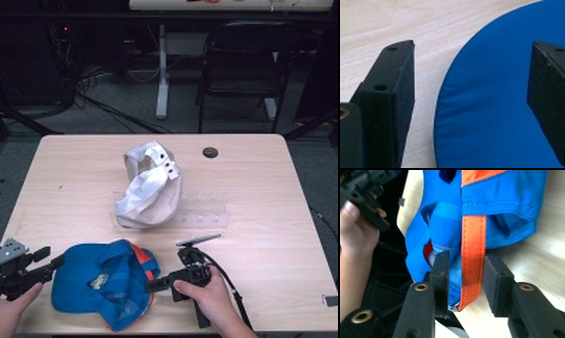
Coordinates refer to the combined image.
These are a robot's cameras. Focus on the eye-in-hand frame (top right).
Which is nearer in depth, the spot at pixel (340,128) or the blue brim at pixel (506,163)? the spot at pixel (340,128)
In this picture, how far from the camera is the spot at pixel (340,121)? 71mm
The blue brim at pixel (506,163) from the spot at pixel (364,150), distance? 97mm
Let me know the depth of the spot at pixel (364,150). 65mm
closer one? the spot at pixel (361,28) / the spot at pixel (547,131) the spot at pixel (547,131)
